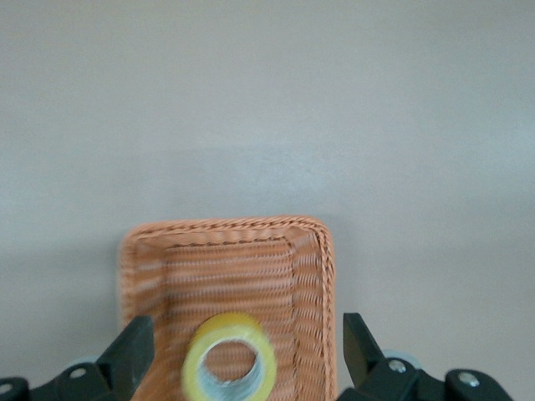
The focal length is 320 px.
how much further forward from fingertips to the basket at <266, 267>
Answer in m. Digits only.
0.261
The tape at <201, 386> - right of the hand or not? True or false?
false
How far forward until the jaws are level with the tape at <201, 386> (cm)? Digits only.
20.3
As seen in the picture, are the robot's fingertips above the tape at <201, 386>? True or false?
true
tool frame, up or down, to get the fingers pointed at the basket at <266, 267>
down
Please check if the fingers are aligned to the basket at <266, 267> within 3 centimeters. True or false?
false
